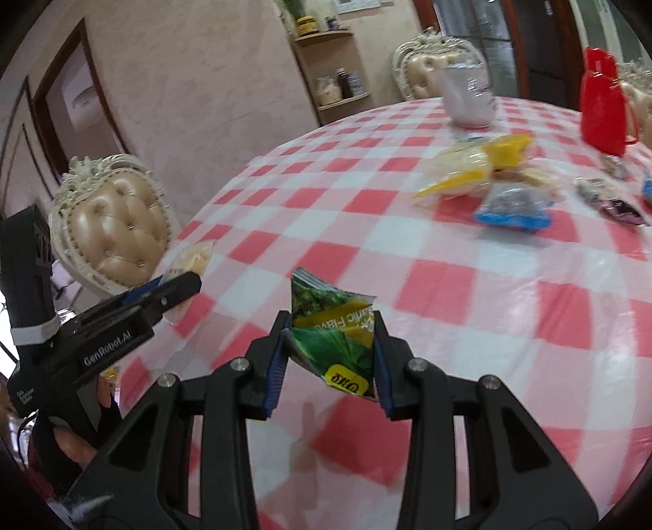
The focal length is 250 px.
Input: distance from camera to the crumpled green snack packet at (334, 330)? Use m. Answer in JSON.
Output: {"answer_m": 0.102}
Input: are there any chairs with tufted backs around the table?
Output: yes, there are tufted chairs with ornate pale frames around it.
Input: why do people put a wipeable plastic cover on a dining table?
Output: it keeps spills and crumbs off the table and makes cleaning up quick.
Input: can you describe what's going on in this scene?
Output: a black gripper is holding a small green packet over a table with a red and white checked cover. more packets, a red jug and a pale pitcher sit further back on the table. ornate tufted chairs stand around it, with shelves and doorways in the background.
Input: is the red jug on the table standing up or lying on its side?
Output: standing upright
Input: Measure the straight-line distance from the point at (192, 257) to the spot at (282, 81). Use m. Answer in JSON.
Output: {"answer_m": 0.978}
